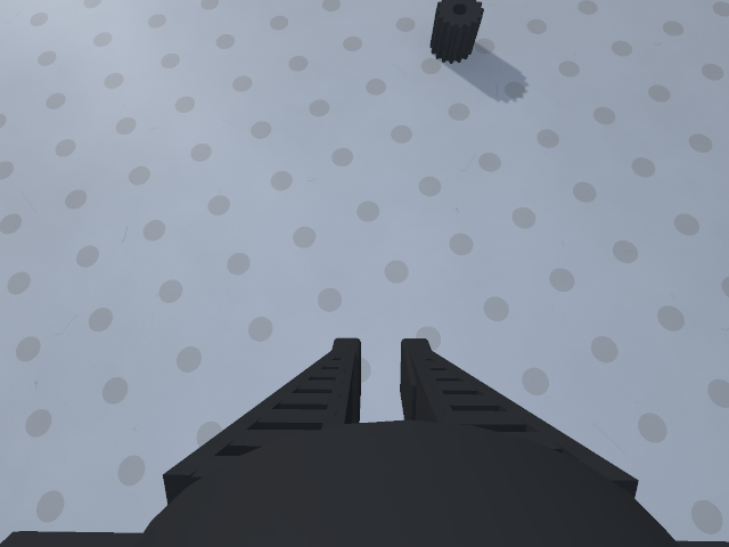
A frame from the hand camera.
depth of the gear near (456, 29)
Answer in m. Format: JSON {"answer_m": 0.193}
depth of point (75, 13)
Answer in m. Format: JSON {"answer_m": 0.235}
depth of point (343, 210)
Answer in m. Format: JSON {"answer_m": 0.188}
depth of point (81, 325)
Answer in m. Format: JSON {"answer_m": 0.175}
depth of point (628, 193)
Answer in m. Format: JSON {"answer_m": 0.185}
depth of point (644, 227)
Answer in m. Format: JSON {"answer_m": 0.179}
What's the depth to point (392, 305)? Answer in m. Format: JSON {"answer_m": 0.172}
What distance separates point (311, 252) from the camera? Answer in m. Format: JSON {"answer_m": 0.181}
